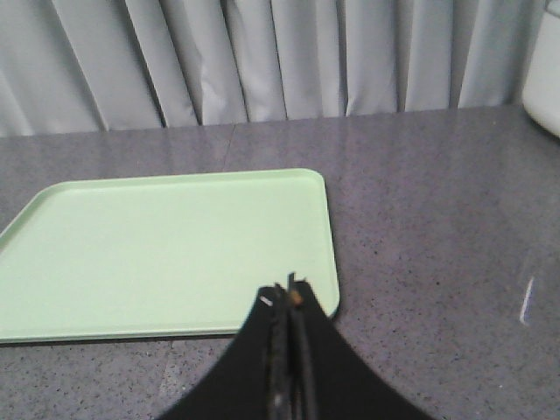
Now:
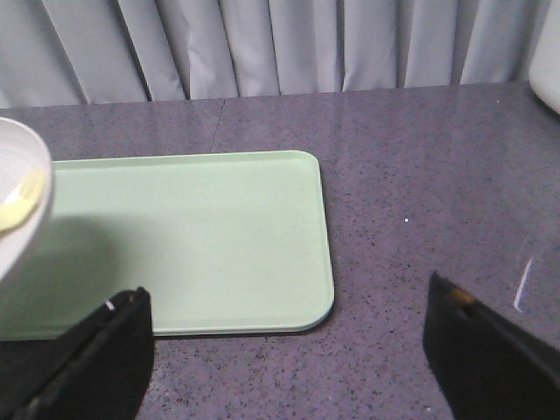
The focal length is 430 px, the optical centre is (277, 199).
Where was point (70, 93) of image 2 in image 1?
[90, 120]
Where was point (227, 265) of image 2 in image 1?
[239, 273]
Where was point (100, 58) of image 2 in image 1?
[119, 88]
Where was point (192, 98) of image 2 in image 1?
[205, 124]
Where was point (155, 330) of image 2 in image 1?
[170, 330]
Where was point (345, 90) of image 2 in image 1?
[348, 115]
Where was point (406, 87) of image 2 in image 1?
[406, 111]
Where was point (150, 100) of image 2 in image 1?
[165, 126]
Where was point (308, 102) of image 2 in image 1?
[313, 126]
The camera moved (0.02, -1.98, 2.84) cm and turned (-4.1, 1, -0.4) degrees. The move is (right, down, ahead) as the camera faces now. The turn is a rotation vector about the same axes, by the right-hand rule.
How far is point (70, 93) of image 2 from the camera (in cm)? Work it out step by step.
In image 1: (90, 120)
Lens distortion: small
With the camera's turn undone = (90, 120) rotated by (4.1, -1, 0.4) degrees = (79, 86)
Parallax in x = 79 - 70 = 9 px, too small to triangulate
Depth by eye: about 73.2 cm
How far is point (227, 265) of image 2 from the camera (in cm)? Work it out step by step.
In image 1: (239, 273)
Lens distortion: small
With the camera's turn undone = (239, 273) rotated by (4.1, -1, 0.4) degrees = (231, 241)
Parallax in y = 241 - 265 = -24 px
Pixels from centre = 241 - 199 = 42 px
Depth = (focal length * move down - pixels from centre * move ahead) / parallax = (430 * (-1.98) - 42 * 2.84) / (-24) = (-851.4 - 119.28) / (-24) = -970.68 / (-24) = 40.4 cm
